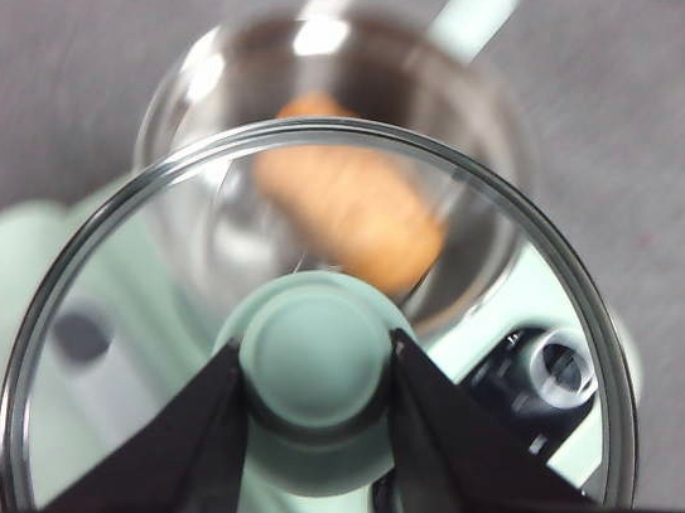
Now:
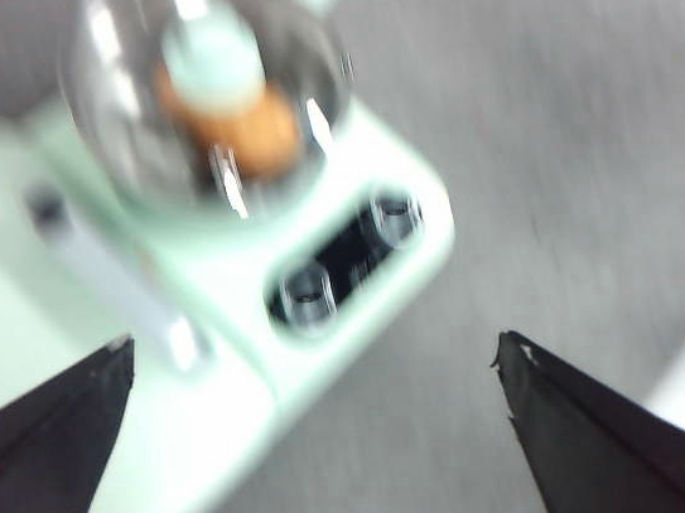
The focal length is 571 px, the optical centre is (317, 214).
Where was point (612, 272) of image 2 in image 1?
out of view
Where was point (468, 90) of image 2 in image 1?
[627, 197]
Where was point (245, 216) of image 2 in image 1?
hidden
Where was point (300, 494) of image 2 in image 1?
out of view
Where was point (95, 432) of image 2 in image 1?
on the gripper
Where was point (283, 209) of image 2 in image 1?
hidden
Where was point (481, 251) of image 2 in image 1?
[658, 419]
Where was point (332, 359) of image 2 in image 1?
out of view
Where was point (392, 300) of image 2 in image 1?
hidden
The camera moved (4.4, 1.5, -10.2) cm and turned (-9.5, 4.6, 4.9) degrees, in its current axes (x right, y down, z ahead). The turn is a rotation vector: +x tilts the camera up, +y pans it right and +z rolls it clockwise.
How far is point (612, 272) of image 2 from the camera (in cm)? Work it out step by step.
Match in image 1: out of view, so can't triangulate
Depth ≈ 47.2 cm
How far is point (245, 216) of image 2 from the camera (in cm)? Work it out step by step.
Match in image 1: hidden, so can't triangulate
Depth ≈ 30.3 cm
